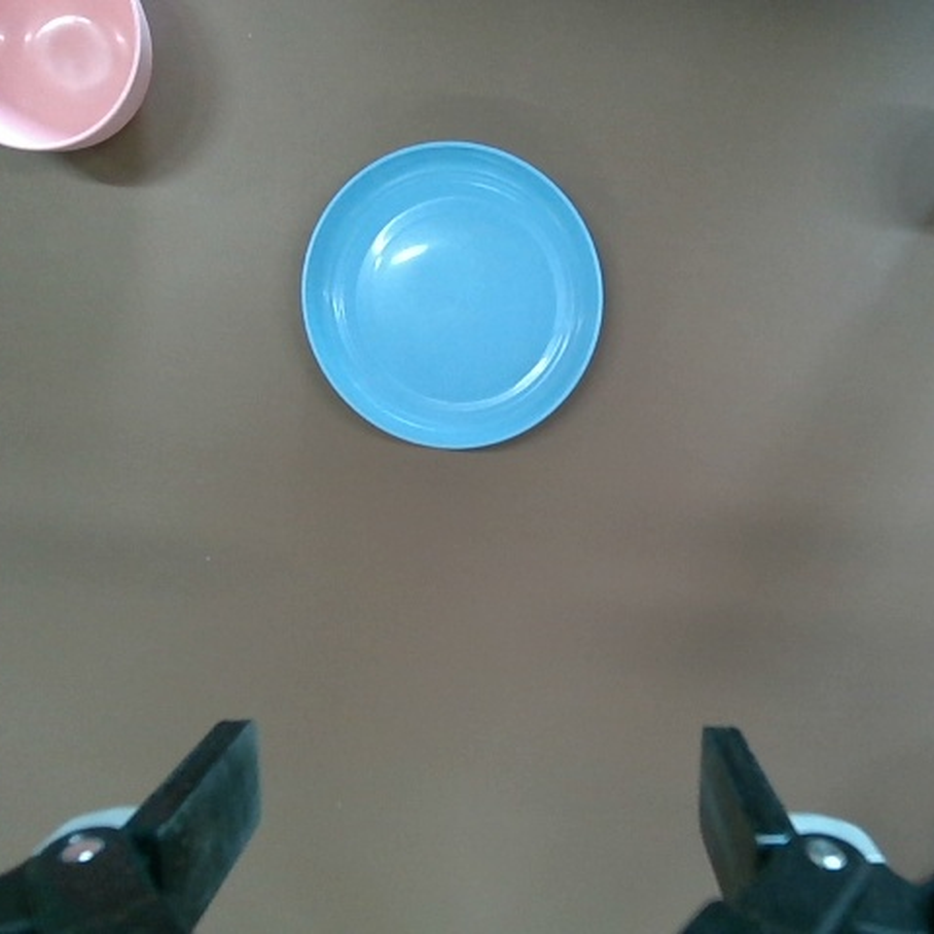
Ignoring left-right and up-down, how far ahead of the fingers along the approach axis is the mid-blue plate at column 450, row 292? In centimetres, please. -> About 37.0 cm, forward only.
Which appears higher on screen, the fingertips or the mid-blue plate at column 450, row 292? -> The mid-blue plate at column 450, row 292 is higher in the photo.
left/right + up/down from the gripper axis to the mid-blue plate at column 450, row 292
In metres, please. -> Shift 0.044 m left and 0.139 m up.
